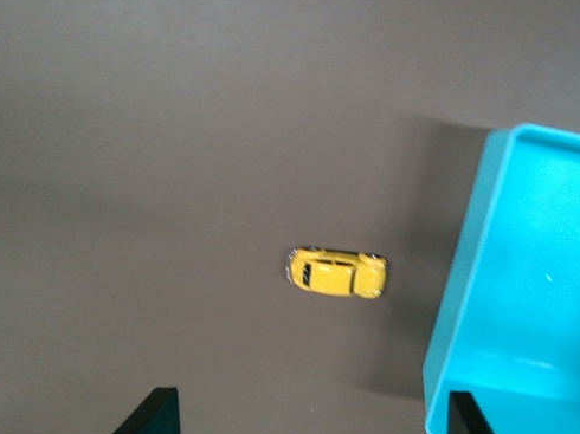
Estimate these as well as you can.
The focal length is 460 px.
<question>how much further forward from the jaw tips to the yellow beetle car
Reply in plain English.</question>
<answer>The approach depth from the fingertips to the yellow beetle car is about 32.6 centimetres.</answer>
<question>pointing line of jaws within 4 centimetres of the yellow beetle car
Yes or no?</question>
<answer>Yes.</answer>
